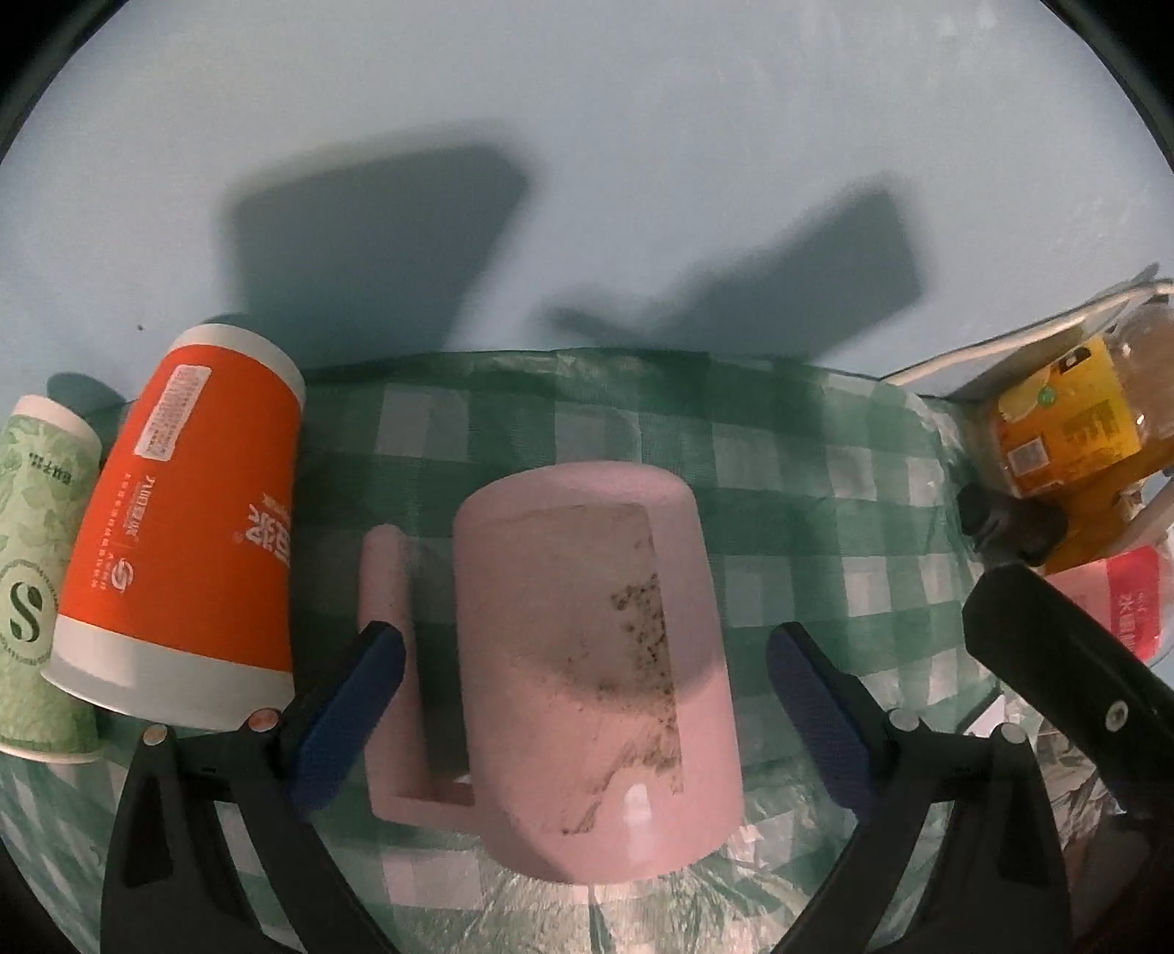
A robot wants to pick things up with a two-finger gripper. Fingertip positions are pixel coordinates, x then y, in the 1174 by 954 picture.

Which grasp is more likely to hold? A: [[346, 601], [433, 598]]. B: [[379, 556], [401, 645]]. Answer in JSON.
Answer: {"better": "A", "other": "finger_hits_object"}

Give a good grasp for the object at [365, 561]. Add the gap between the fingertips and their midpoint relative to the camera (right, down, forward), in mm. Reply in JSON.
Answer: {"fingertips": [[334, 575], [447, 579]], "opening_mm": 40, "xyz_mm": [-64, 27, 138]}

